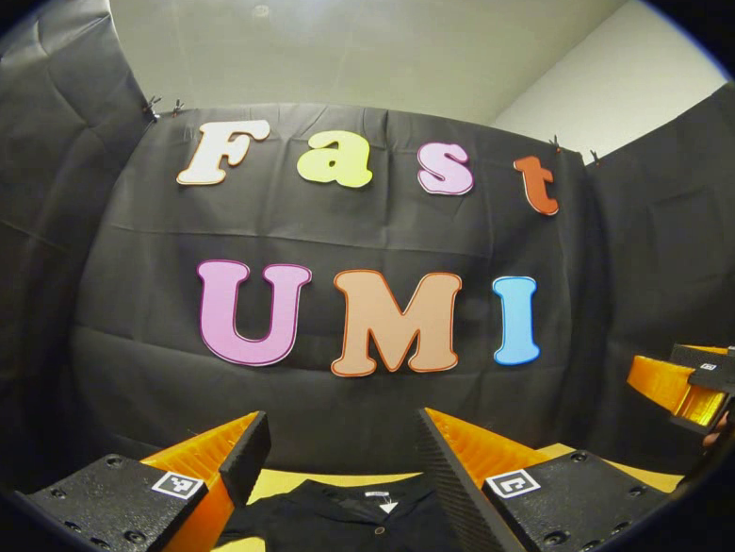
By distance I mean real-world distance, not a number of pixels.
Say how far the spot at pixel <199, 345> is from the spot at pixel <182, 302>.
Answer:
0.141 m
In this picture, how far from the camera is the spot at pixel <493, 356>?
Answer:
0.713 m
Give me the depth of the spot at pixel <182, 302>.
Answer:
0.679 m
Is the camera closer to the spot at pixel <410, 492> than to the spot at pixel <191, 277>? (Y/N)
Answer:
Y
Distance of the spot at pixel <199, 345> from the lens?
Answer:
0.654 m
